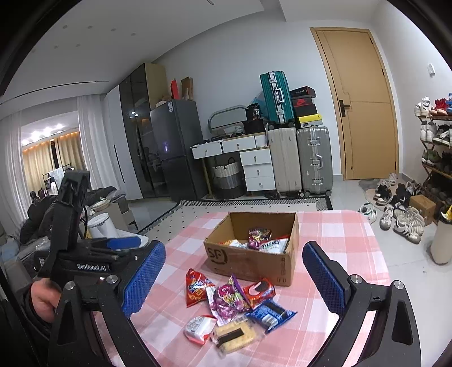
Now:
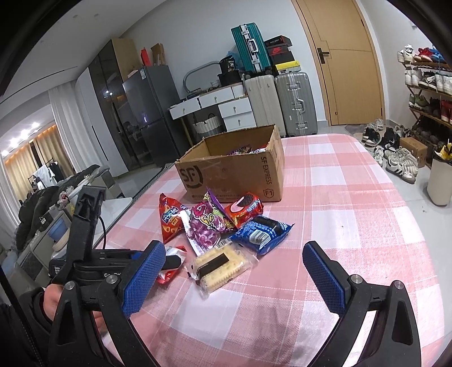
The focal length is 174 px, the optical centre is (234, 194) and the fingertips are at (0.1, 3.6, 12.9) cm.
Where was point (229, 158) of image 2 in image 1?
[253, 253]
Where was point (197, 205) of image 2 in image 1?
[222, 287]
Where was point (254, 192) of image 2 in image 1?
[270, 279]
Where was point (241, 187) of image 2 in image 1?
[259, 272]
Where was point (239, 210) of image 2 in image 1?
[256, 294]
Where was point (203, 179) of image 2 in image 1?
[227, 260]
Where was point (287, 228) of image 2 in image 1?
[291, 315]
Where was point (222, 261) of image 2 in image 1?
[239, 334]
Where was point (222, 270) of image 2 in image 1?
[238, 340]
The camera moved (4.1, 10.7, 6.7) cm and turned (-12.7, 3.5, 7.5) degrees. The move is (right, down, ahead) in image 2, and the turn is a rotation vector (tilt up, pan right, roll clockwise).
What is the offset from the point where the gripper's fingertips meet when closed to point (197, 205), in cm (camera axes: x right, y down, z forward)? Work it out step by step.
In image 1: (222, 287)
Lens distortion: too large to triangulate
Estimated depth ≈ 31.7 cm
Right of the camera = (x - centre x) · depth / focal length = (197 - 234) · 31.7 / 174 = -6.7 cm
Down from the camera = (y - centre y) · depth / focal length = (205 - 194) · 31.7 / 174 = 2.0 cm
From the fingertips = (right, down, depth) - fingertips = (-6.7, 2.0, 31.7) - (0.1, 3.6, 12.9) = (-6.8, -1.6, 18.8) cm
Would the fingertips close on that exact spot? no
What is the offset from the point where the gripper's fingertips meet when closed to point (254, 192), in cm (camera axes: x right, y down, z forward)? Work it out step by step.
In image 1: (270, 279)
Lens distortion: too large to triangulate
Estimated depth ≈ 35.2 cm
Right of the camera ≈ 4.2 cm
Down from the camera ≈ -0.4 cm
From the fingertips = (right, down, depth) - fingertips = (4.2, -0.4, 35.2) - (0.1, 3.6, 12.9) = (4.1, -4.0, 22.3) cm
Would the fingertips close on that exact spot? no
